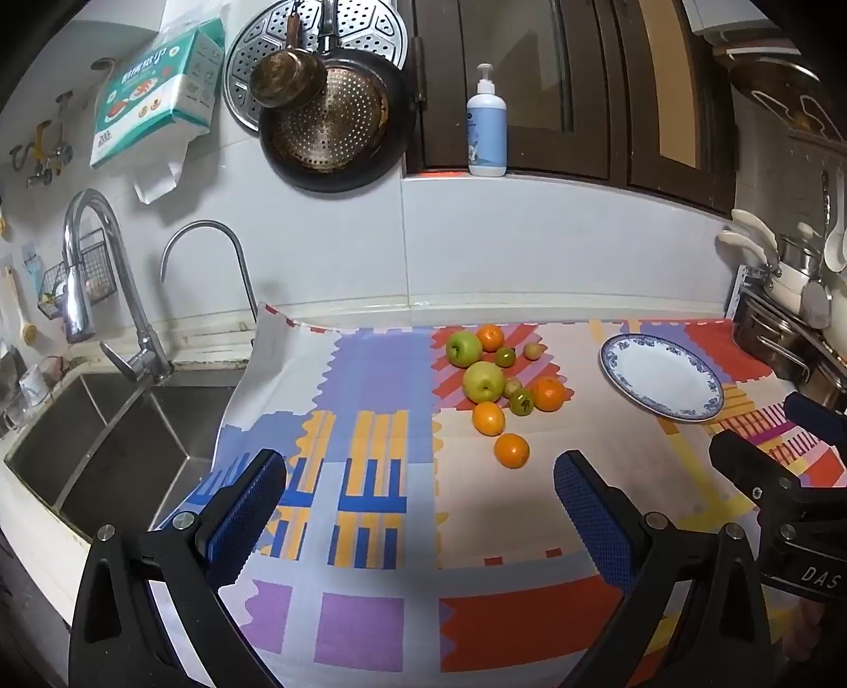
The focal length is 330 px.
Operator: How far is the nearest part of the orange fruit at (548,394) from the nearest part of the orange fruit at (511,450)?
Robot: 7 cm.
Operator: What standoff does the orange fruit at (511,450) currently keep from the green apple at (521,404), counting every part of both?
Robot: 6 cm.
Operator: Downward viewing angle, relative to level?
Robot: 30°.
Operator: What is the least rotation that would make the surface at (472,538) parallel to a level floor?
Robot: 0°.
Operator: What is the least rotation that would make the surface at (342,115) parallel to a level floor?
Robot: 86°.
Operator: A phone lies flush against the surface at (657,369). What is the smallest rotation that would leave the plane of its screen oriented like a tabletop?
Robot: 2°.
